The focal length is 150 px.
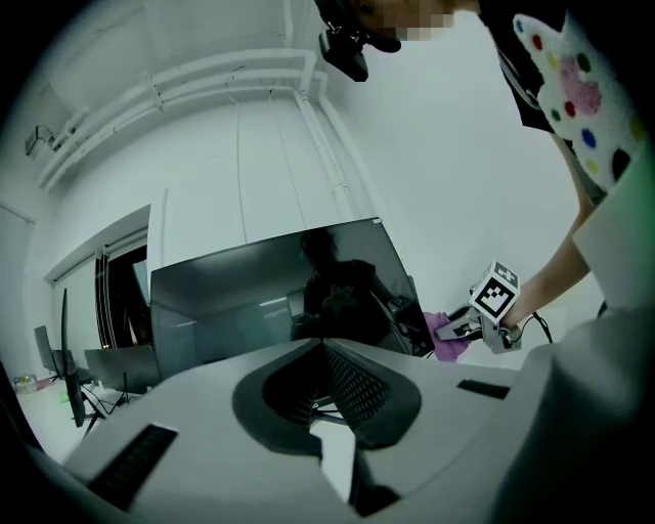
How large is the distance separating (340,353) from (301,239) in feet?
0.960

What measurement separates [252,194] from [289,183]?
21.9 centimetres

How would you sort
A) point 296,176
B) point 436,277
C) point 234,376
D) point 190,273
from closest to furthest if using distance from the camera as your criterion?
point 234,376 < point 190,273 < point 436,277 < point 296,176

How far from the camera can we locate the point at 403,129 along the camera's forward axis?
2.194ft

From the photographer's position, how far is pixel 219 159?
77.0 cm

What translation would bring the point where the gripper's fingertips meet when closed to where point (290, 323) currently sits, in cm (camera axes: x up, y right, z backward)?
(-7.0, -7.9, -17.7)

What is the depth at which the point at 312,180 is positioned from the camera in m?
0.870

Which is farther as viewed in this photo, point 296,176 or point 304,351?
point 296,176

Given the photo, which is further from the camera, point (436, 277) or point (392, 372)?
point (436, 277)

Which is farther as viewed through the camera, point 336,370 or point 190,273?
point 190,273

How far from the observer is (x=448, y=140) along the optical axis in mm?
502

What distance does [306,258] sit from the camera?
33.9 centimetres

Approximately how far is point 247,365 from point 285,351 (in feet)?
0.082

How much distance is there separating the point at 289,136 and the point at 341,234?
1.044m

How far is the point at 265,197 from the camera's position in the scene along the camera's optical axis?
0.782 meters

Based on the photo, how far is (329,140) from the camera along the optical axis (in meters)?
0.949

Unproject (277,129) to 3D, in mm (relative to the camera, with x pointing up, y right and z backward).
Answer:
(983, -360, -918)

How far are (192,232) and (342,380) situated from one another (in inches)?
36.79

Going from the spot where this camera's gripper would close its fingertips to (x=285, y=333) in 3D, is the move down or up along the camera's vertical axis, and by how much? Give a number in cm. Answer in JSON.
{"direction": "down", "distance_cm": 8.7}

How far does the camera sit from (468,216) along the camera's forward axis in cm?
53.8

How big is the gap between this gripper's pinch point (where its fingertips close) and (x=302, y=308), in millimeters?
203

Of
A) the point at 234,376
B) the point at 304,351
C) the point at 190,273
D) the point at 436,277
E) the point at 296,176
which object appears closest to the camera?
the point at 234,376

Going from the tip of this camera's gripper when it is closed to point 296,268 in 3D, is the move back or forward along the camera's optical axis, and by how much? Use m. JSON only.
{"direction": "forward", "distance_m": 0.218}

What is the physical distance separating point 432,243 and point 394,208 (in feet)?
1.001

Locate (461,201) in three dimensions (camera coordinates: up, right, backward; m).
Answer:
(0.276, 0.617, -0.550)

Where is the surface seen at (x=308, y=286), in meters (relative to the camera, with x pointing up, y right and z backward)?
(-0.052, -0.037, -0.318)

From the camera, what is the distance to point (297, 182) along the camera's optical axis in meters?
0.844
